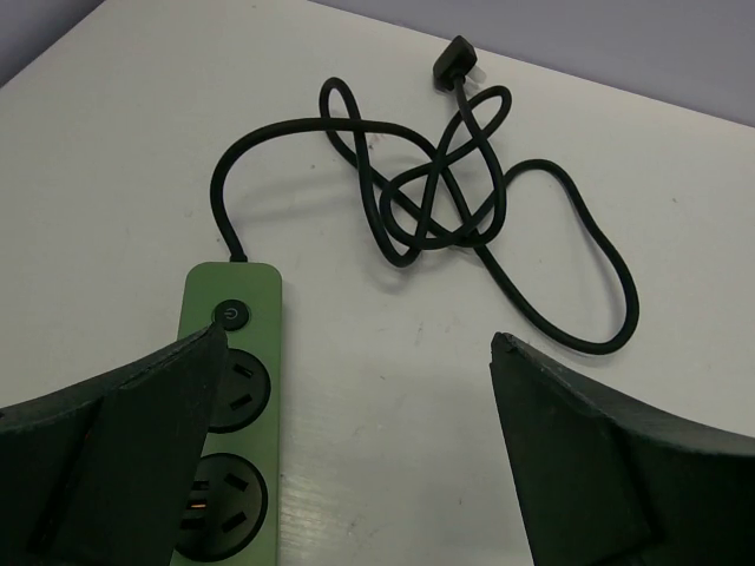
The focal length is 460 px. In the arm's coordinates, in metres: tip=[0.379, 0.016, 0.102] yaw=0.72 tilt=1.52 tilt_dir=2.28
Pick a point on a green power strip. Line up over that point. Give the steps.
Green power strip: at (229, 525)
Spot straight below the gripper: (331, 431)
Gap right in the image ≈ -0.036 m
Gap up in the image ≈ -0.047 m
Image right, in the arm's axes = (cos(yaw), sin(yaw)) = (cos(0.72), sin(0.72)) = (0.752, 0.659)
Image up, in the arm's axes = (-sin(yaw), cos(yaw)) = (-0.659, 0.752)
Move = gap right × image right + gap up × image up = -0.036 × (0.752, 0.659) + (-0.047) × (-0.659, 0.752) = (0.004, -0.059) m
Target = tip + move = (0.379, 0.016) + (0.004, -0.059) = (0.383, -0.043) m
Length of the move = √(0.004² + (-0.059)²) = 0.059 m
Lined up before the move (within 0.02 m)? 0.059 ≥ 0.02, so no
